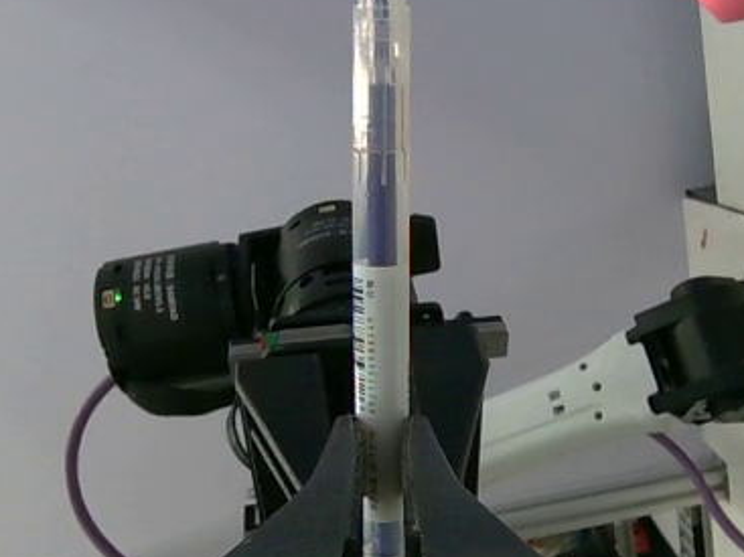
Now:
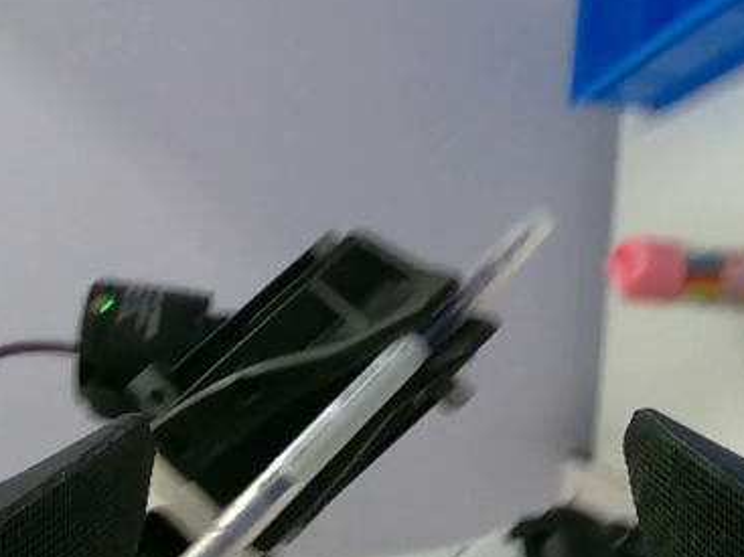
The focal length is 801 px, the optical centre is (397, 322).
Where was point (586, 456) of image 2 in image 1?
[707, 196]
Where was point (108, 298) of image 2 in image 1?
moved
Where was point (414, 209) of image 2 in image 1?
out of view
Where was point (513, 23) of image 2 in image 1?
out of view
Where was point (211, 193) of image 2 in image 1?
[215, 24]
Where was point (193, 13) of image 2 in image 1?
out of view
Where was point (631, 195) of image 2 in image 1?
out of view
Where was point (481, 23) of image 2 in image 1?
out of view
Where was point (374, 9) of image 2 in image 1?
out of view
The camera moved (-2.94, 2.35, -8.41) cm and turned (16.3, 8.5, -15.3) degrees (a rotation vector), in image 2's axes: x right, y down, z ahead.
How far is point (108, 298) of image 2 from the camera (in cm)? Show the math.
In image 1: it moved, so can't triangulate
Depth ~ 34.4 cm
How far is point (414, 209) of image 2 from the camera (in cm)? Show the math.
In image 1: out of view, so can't triangulate
Depth ~ 85.2 cm
